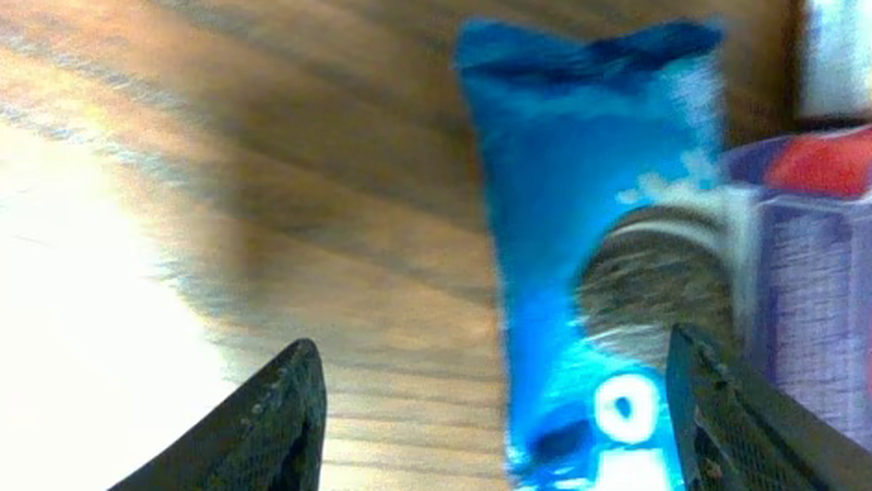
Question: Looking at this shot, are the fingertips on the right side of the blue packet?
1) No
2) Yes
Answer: 1)

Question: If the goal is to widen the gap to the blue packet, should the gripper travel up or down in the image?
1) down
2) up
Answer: 1)

